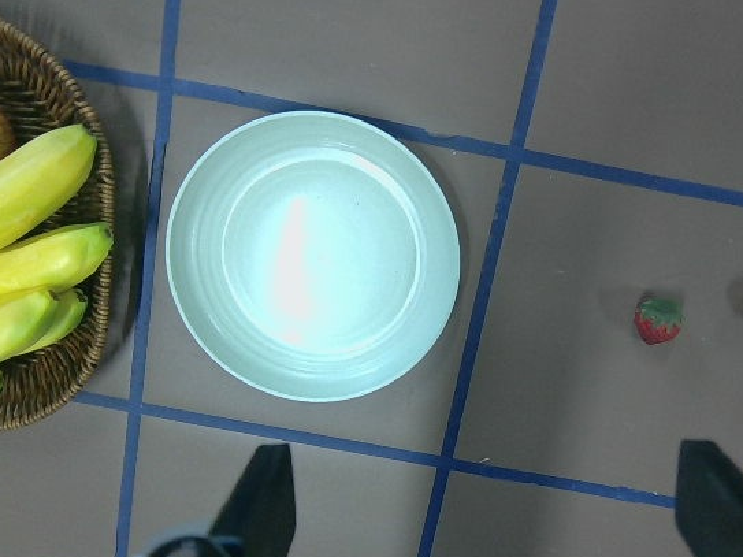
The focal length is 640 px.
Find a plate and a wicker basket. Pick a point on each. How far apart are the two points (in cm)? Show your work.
Plate: pixel (312, 248), depth ≈ 44.4 cm
Wicker basket: pixel (33, 88), depth ≈ 41.5 cm
Difference in the image plane ≈ 20.4 cm
Depth difference = 44.4 - 41.5 = 2.9 cm
Straight-line distance = √(difference in the image plane² + depth difference²) = √(20.4² + 2.9²) = 20.6 cm
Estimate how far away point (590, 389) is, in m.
0.476
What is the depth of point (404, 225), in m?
0.440
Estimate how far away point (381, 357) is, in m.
0.455
